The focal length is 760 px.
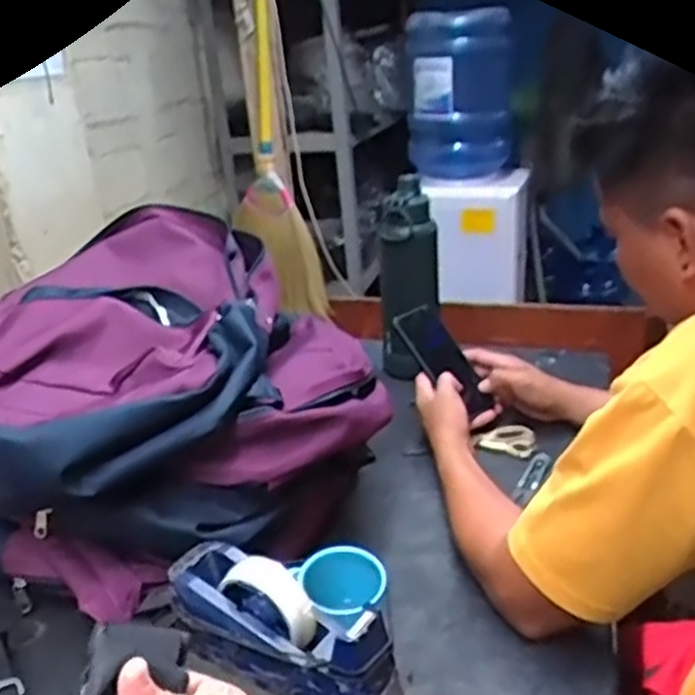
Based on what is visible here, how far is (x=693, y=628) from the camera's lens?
927 mm

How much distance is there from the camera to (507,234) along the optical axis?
1793 mm

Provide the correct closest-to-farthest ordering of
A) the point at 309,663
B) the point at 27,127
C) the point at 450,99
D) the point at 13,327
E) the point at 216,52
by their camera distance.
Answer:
the point at 309,663
the point at 13,327
the point at 27,127
the point at 450,99
the point at 216,52

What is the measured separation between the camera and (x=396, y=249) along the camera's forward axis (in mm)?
1099

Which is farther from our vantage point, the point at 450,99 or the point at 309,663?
the point at 450,99

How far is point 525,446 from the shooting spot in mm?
963

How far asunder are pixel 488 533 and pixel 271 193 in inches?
53.77

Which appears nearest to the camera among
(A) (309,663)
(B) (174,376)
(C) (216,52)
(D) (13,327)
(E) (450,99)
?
(A) (309,663)

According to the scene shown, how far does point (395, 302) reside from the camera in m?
1.138

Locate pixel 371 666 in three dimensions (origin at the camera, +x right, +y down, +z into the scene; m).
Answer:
(0.017, 0.235, 0.560)

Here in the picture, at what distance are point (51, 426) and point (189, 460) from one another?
4.84 inches

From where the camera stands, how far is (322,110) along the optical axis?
2.257m

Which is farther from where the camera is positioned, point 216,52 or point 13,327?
point 216,52

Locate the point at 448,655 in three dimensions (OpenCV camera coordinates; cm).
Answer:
(8.9, 27.1, 66.9)

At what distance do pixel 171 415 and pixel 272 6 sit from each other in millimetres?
1395

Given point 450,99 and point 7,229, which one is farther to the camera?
point 450,99

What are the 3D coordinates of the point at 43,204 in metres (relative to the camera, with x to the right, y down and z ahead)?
(-0.622, -0.292, 1.560)

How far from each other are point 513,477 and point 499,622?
0.242 m

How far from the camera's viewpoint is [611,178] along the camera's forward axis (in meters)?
0.656

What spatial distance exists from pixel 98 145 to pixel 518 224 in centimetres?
100.6

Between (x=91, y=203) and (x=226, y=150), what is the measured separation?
68.1cm

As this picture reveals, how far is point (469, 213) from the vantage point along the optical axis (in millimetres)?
1807

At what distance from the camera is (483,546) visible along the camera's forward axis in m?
0.713
